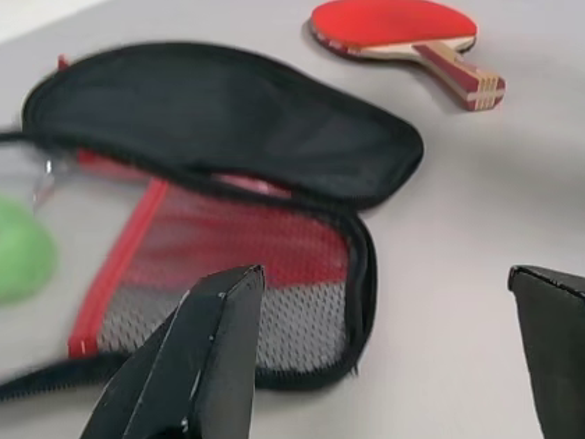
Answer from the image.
<question>which one is more distant the spot at [431, 344] or the spot at [361, 177]</question>
<answer>The spot at [361, 177].</answer>
<question>Along the viewing direction, how far away is the spot at [34, 218] in cm?</question>
<answer>28.3 cm.</answer>
<question>What is the distance between the camera and the spot at [325, 95] in cm?</question>
<answer>38.9 cm.</answer>
<question>I'd like the distance from the camera to the spot at [424, 184]. Measure in cm.</question>
<answer>31.4 cm.</answer>
<question>What's the z-distance of the spot at [213, 99] from the camera in cm?</question>
<answer>39.0 cm.</answer>
<question>Give me the range from the camera to the spot at [290, 216]. Measure in cm.</question>
<answer>28.2 cm.</answer>
